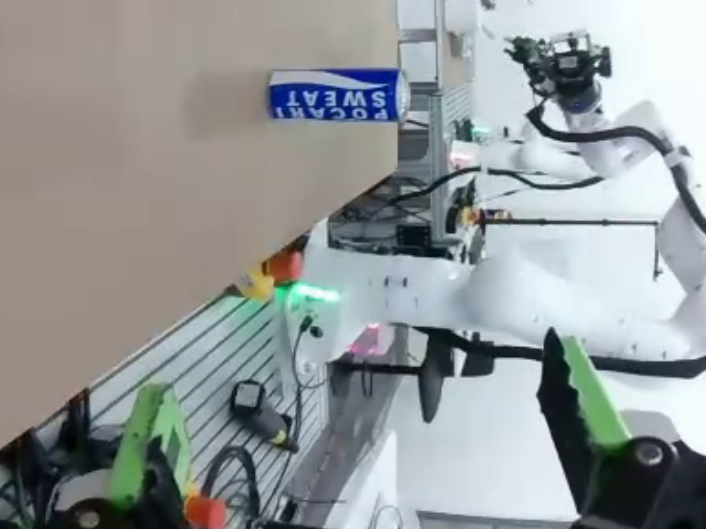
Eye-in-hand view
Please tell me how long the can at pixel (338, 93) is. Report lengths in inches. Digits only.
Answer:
5.2
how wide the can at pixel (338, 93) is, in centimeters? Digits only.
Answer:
5.1
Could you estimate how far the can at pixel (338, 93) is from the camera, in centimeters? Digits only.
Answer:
61.4
